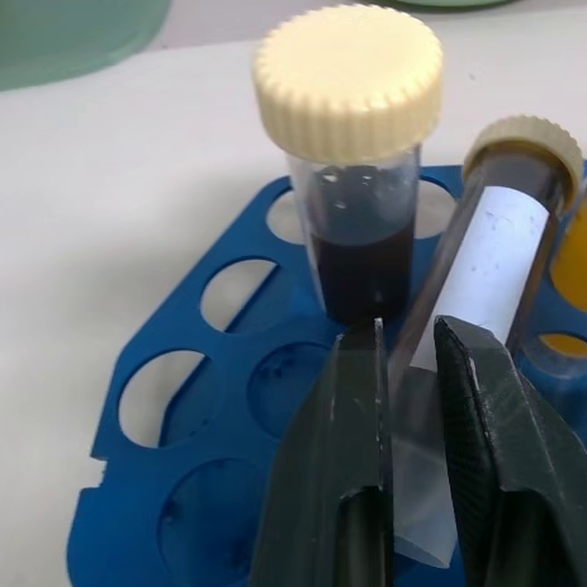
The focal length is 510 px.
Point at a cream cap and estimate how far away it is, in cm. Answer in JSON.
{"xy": [346, 76], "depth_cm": 8.8}
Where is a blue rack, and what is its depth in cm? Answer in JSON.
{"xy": [166, 507], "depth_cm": 12.0}
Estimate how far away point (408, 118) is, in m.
0.089
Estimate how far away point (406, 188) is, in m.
0.107
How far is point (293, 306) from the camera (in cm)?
14.7
